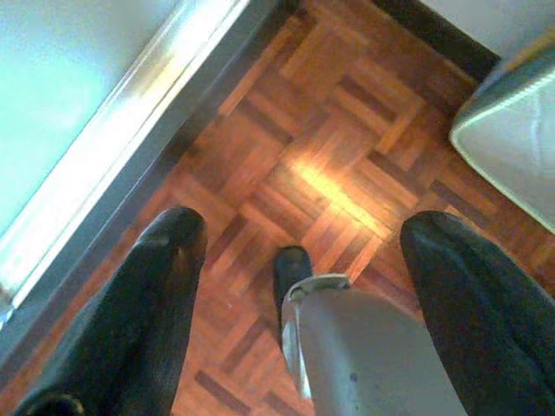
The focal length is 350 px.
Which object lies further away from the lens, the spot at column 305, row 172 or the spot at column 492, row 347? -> The spot at column 305, row 172
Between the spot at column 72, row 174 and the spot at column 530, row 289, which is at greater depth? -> The spot at column 72, row 174
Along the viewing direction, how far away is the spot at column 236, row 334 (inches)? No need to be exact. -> ~25 inches
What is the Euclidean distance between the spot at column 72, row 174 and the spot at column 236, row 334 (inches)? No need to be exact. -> ~15 inches
